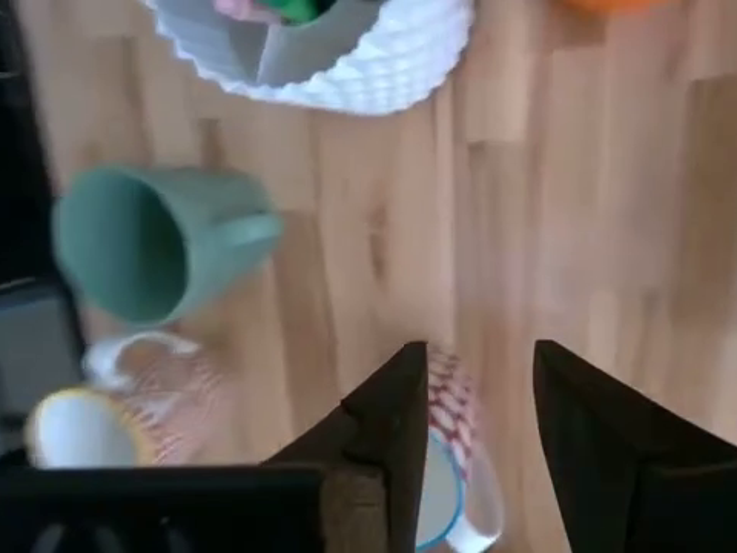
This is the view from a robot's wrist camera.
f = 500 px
**Which way, and how far, should the hand shift sideways to be centered on the red-and-white patterned mug @ column 129, row 421, in mm?**
192 to the left

**What forward advance puts the fingertips level with the red-and-white patterned mug @ column 129, row 421, in mm? Leave out the unit.**
145

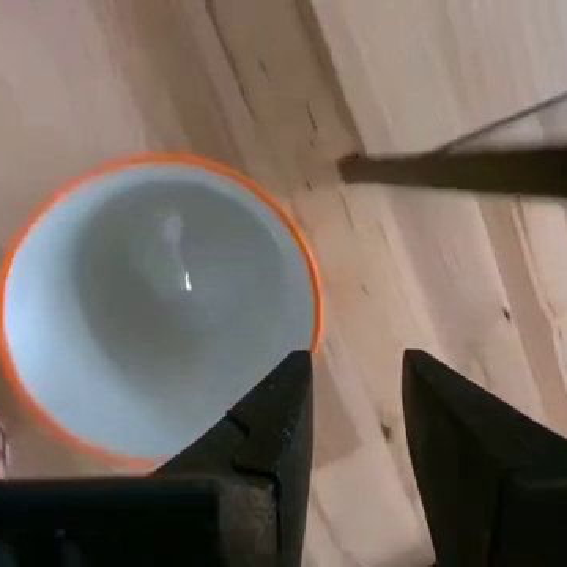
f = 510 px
**Which way, and how far, should the hand shift sideways to be centered on the white mug @ column 156, row 300, in mm?**
85 to the left

**What forward advance puts the fingertips level with the white mug @ column 156, row 300, in mm? Leave out the unit.**
124

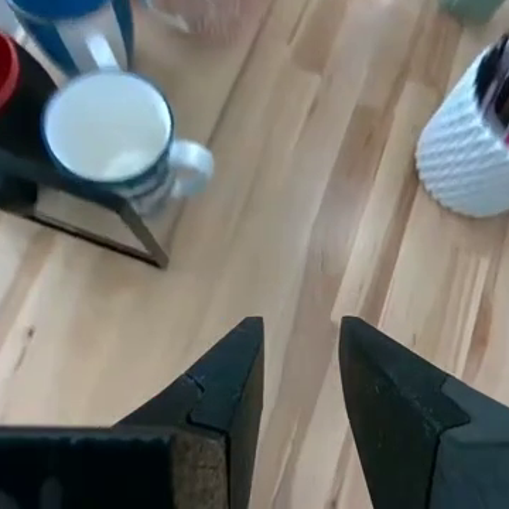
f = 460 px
**Which way, and how far, should the hand shift sideways to be centered on the pen cup @ column 481, row 177, in mm?**
171 to the right

**What forward advance puts the fingertips level with the blue mug @ column 67, row 28, in mm? Leave out the unit.**
265

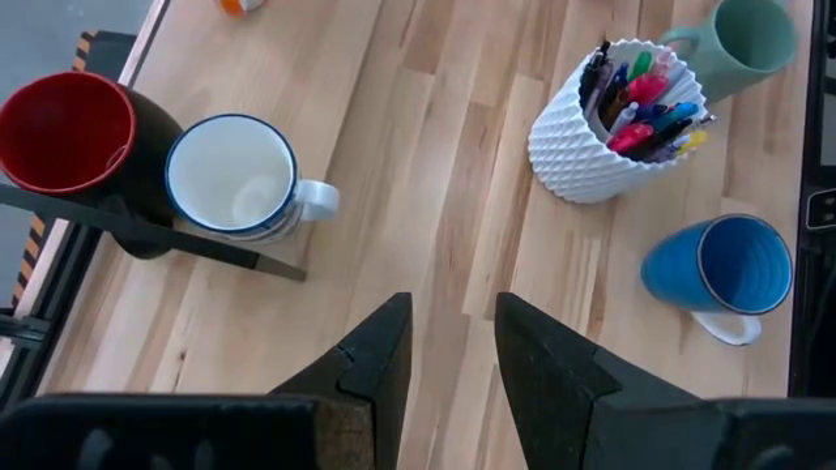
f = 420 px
**Which way, and how far, should the hand shift sideways to be centered on the blue mug @ column 719, row 268, in mm?**
288 to the right

**What forward advance puts the fingertips level with the blue mug @ column 719, row 268, in mm? Leave out the unit.**
290

